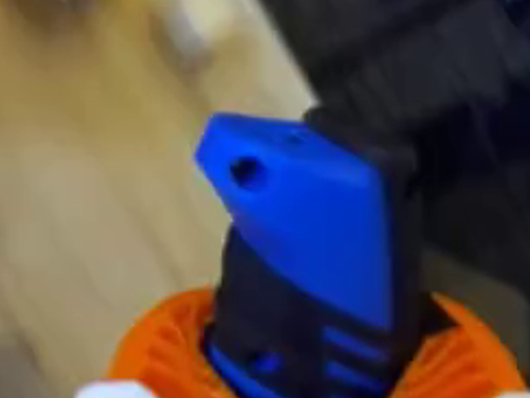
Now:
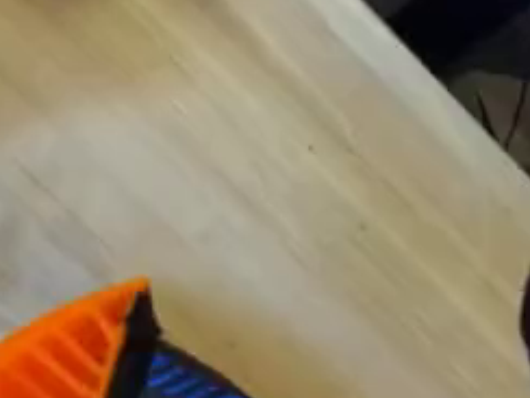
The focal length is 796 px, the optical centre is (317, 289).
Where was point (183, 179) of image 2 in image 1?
[121, 249]
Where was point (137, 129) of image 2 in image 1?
[89, 186]
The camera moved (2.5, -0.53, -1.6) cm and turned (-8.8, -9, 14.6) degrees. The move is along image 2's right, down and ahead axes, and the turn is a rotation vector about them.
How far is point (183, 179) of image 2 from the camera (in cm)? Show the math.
Same point in image 1: (121, 249)
Lens distortion: small
Corrected for the turn = (121, 249) rotated by (8.8, 9, -14.6) degrees = (228, 163)
Parallax in x = 228 − 183 = 45 px
Pixels from centre = 228 − 317 = -89 px
Depth = (focal length × move right − pixels from centre × move ahead) ÷ parallax = (796 × 2.5 − (-89) × (-1.6)) ÷ 45 = (1990 − 142.4) ÷ 45 = 1847.6 ÷ 45 = 41.1 cm
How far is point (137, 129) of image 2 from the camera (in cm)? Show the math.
Same point in image 1: (89, 186)
Lens distortion: small
Corrected for the turn = (89, 186) rotated by (8.8, 9, -14.6) degrees = (181, 111)
Parallax in x = 181 − 137 = 44 px
Pixels from centre = 181 − 317 = -136 px
Depth = (focal length × move right − pixels from centre × move ahead) ÷ parallax = (796 × 2.5 − (-136) × (-1.6)) ÷ 44 = (1990 − 217.6) ÷ 44 = 1772.4 ÷ 44 = 40.3 cm
